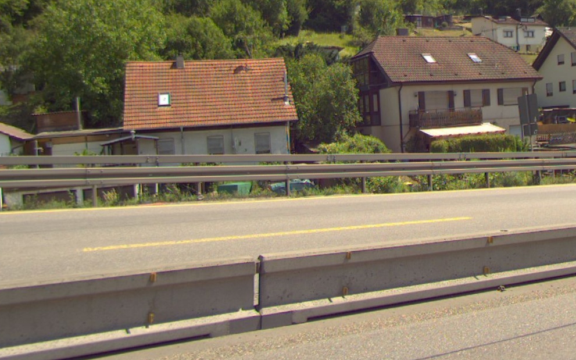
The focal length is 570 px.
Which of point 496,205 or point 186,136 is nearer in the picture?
point 496,205

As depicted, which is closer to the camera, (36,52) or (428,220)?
(428,220)

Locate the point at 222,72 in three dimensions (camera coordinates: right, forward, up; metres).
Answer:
(-4.41, 39.83, 7.07)

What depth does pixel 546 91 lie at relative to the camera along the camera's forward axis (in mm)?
59546

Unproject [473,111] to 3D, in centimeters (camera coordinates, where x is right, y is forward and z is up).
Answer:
(1319, 3911, 457)

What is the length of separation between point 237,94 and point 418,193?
90.1 ft

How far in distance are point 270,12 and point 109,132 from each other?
38626mm

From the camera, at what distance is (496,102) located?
41396 mm

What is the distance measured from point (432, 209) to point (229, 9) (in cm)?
4889

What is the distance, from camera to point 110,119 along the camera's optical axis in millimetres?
45344

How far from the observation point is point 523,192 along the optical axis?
1256 centimetres

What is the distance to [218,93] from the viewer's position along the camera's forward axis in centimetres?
3852

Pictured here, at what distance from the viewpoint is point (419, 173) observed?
1545 cm

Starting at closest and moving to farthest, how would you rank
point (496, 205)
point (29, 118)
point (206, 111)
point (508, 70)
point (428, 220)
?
1. point (428, 220)
2. point (496, 205)
3. point (206, 111)
4. point (508, 70)
5. point (29, 118)

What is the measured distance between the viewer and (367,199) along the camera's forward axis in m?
11.4

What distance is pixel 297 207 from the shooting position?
408 inches

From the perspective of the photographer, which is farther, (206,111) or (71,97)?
(71,97)

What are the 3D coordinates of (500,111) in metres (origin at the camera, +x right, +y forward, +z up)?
(16.13, 41.57, 4.94)

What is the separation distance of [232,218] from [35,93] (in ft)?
132

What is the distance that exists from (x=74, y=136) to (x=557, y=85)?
154 feet

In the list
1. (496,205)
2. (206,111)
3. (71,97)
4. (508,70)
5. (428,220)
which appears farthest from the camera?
(71,97)

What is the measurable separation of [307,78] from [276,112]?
4.00 meters

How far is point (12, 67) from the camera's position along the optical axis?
1861 inches
